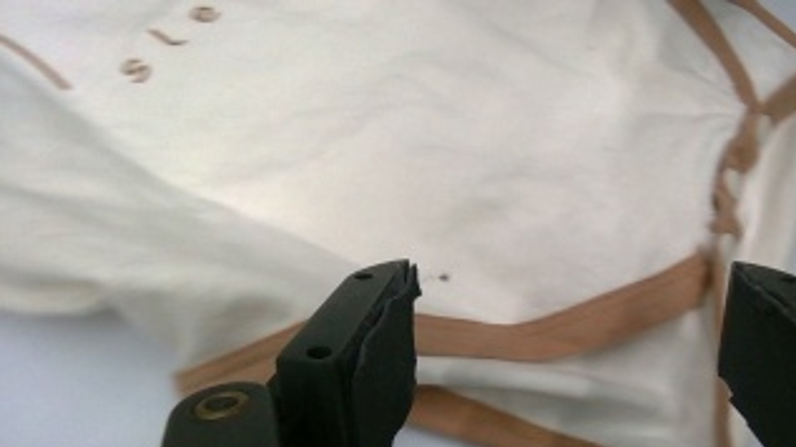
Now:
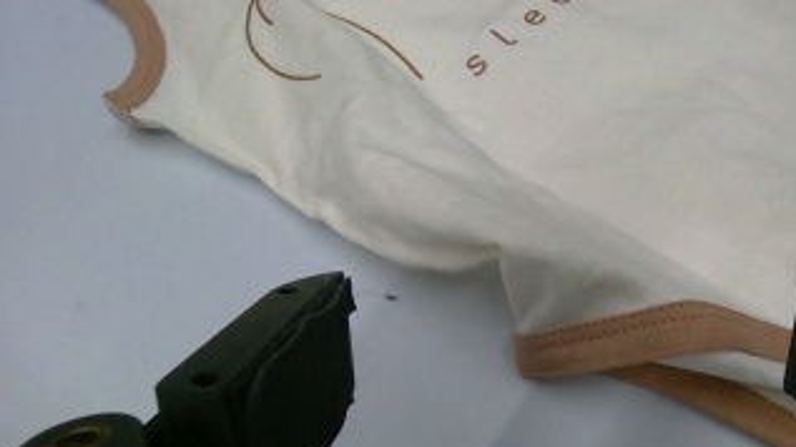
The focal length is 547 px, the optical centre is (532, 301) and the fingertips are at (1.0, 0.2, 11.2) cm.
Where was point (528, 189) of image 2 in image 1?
[196, 207]
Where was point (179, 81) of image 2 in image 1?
out of view
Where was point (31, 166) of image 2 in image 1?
out of view
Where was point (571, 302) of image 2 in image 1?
[212, 330]
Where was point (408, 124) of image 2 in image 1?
[21, 145]
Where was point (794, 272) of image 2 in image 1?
[484, 261]
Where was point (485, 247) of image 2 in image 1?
[88, 283]
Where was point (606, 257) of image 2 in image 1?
[241, 276]
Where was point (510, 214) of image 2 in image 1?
[127, 241]
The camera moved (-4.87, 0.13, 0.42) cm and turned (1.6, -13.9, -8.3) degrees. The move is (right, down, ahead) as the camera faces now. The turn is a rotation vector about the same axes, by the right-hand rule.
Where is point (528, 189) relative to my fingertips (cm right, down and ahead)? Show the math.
Match in image 1: (196, 207)
Lens distortion: small
Corrected for the turn = (196, 207) rotated by (-1.6, 13.9, 8.3) degrees = (372, 198)
Parallax in x = 372 - 528 = -156 px
Pixels from centre = 372 - 532 = -160 px
Depth = (focal length · move right - pixels from centre · move ahead) / parallax = (547 · (-4.87) - (-160) · 0.42) / (-156) = (-2663.89 - (-67.2)) / (-156) = -2596.69 / (-156) = 16.6 cm
Right of the camera = (x - centre x) · depth / focal length = (528 - 532) · 16.6 / 547 = -0.1 cm
Down from the camera = (y - centre y) · depth / focal length = (189 - 301) · 16.6 / 547 = -3.4 cm
Offset = (right, down, depth) - fingertips = (-0.1, -3.4, 16.6) - (1.0, 0.2, 11.2) = (-1.1, -3.6, 5.4) cm
Between the fingers? no
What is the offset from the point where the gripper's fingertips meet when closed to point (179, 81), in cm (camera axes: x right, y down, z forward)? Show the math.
Match in image 1: out of view, so can't triangulate
Estimated depth ≈ 19.8 cm
Right of the camera ≈ -13.0 cm
Down from the camera ≈ -8.1 cm
Offset = (right, down, depth) - fingertips = (-13.0, -8.1, 19.8) - (1.0, 0.2, 11.2) = (-14.0, -8.3, 8.6) cm
Between the fingers? no
